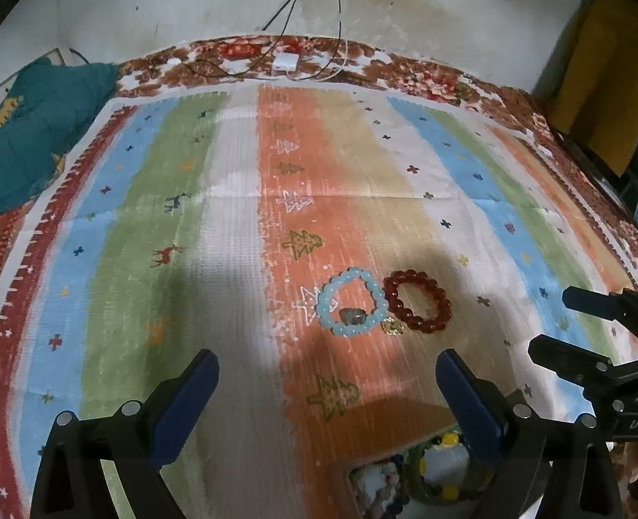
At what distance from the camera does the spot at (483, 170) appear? Around 458 mm
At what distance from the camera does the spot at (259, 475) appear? Around 146 mm
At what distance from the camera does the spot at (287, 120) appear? Around 448 mm
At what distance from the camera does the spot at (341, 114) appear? Around 496 mm
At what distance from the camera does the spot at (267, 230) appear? Around 287 mm
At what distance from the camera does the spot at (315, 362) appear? Around 208 mm
